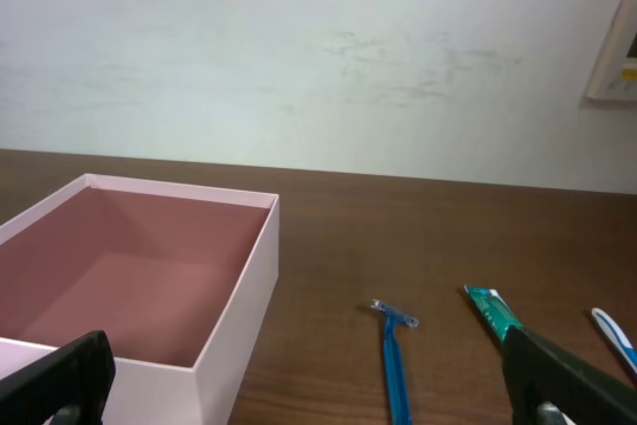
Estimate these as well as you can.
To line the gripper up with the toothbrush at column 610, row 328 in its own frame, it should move 268mm right and 157mm down.
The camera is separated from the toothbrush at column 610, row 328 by 326mm.
